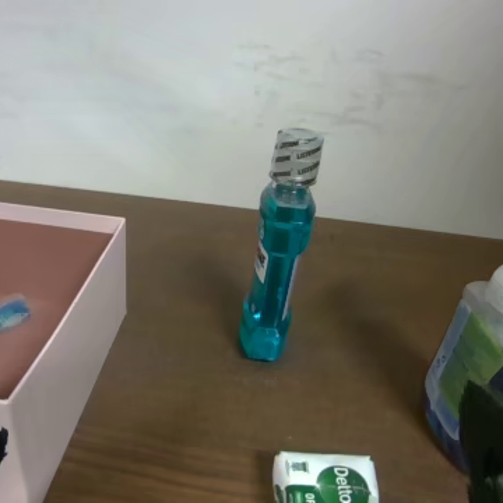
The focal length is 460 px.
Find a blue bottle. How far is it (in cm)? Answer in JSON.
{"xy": [285, 201], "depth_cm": 30.0}
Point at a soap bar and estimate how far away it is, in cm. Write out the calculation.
Position in the image: (313, 477)
Endpoints: (273, 477), (375, 477)
Apparent size = 375 - 273 = 102 px
Actual size: about 5.4 cm
Distance from the camera = focal length * actual size / apparent size = 460 * 5.4 / 102 = 24.4 cm
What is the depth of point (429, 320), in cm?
43.3
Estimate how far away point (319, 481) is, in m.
0.238
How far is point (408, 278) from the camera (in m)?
0.500
